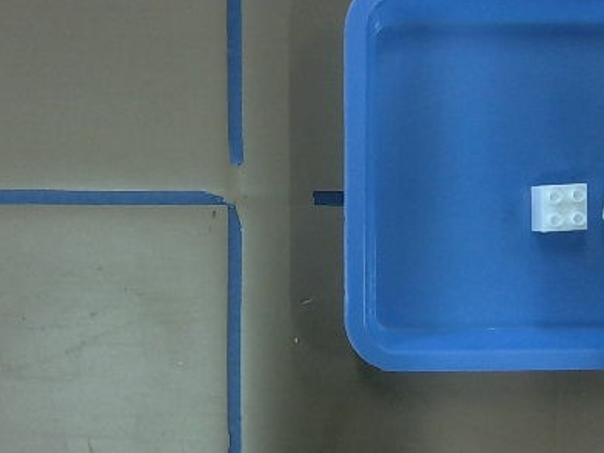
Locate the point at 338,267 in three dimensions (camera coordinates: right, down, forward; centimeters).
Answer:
(2.6, 3.0, 51.4)

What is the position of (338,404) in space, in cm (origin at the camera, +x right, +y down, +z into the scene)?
(2.7, 13.0, 51.7)

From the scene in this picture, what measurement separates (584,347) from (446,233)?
123mm

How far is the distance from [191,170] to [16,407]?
8.44 inches

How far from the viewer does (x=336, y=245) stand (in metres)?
0.514

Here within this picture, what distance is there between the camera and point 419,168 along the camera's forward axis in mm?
514

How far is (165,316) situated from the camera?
509 millimetres

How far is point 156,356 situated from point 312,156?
183 mm

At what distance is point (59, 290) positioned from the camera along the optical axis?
0.505 metres

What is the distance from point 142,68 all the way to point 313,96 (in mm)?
122

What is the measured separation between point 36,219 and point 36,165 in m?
0.038

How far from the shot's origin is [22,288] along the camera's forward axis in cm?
50.4

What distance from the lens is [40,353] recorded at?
50.5 centimetres

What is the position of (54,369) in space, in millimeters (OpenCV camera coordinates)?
(-179, 103, 506)

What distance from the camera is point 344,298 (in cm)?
51.4

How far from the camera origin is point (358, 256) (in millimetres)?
482

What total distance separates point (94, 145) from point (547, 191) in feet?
1.044

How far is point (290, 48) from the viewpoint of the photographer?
1.670 feet
